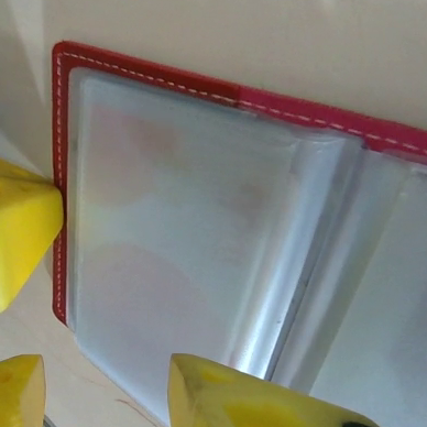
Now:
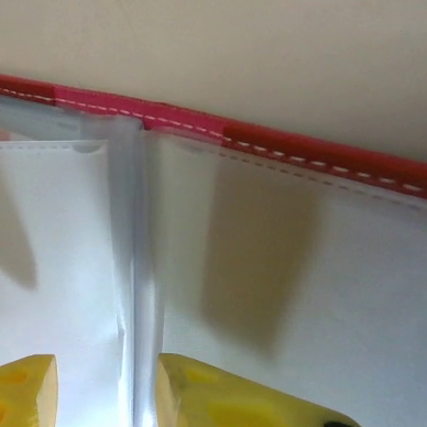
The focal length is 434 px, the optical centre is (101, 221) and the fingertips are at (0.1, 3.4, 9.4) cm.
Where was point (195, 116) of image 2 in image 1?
out of view
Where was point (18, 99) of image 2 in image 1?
[187, 96]
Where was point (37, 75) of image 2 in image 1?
[212, 70]
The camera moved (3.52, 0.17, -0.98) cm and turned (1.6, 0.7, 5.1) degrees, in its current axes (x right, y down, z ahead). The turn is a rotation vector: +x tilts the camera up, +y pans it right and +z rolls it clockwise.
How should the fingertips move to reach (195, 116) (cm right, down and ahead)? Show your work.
Match in image 1: out of view, so can't triangulate
Estimated depth ~ 7.5 cm
Right of the camera = (x - centre x) * depth / focal length = (195 - 101) * 7.5 / 434 = 1.6 cm
Down from the camera = (y - centre y) * depth / focal length = (116 - 221) * 7.5 / 434 = -1.8 cm
From the fingertips = (right, down, depth) - fingertips = (1.6, -1.8, 7.5) - (0.1, 3.4, 9.4) = (1.5, -5.2, -1.9) cm
Would closing now pinch that exact spot? no
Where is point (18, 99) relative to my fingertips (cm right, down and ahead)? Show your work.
Match in image 1: (187, 96)
Lens distortion: small
Corrected for the turn = (187, 96) rotated by (-1.6, -0.7, -5.1) degrees = (170, 102)
Disparity in x = 170 - 18 = 152 px
Pixels from centre = 170 - 101 = 69 px
Depth = (focal length * move right - pixels from centre * move ahead) / disparity = (434 * 3.52 - 69 * (-0.98)) / 152 = (1527.68 - (-67.62)) / 152 = 1595.3 / 152 = 10.5 cm
Right of the camera = (x - centre x) * depth / focal length = (18 - 101) * 10.5 / 434 = -2.0 cm
Down from the camera = (y - centre y) * depth / focal length = (99 - 221) * 10.5 / 434 = -3.0 cm
From the fingertips = (right, down, depth) - fingertips = (-2.0, -3.0, 10.5) - (0.1, 3.4, 9.4) = (-2.1, -6.4, 1.1) cm
Would closing now pinch that exact spot? no
